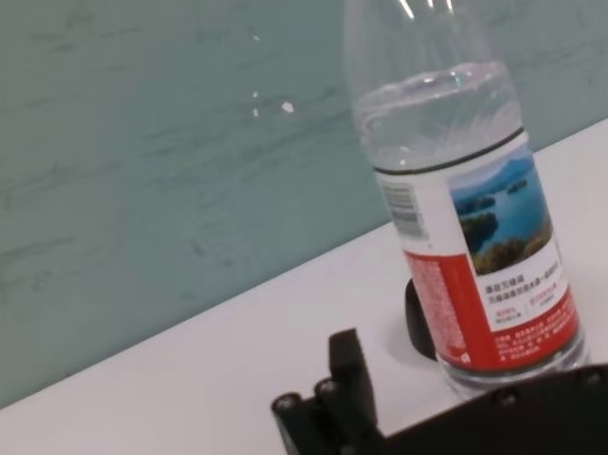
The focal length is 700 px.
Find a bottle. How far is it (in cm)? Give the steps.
Location: (436, 109)
Edges: (368, 156), (520, 114)
Size in pixels = sqrt((520 - 368)**2 + (156 - 114)**2) = 158 px
Real size ~ 6.0 cm
Distance = focal length * real size / size in pixels = 700 * 6.0 / 158 = 26.6 cm
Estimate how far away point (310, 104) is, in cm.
56.1
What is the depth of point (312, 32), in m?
0.55
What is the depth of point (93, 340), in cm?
51.7
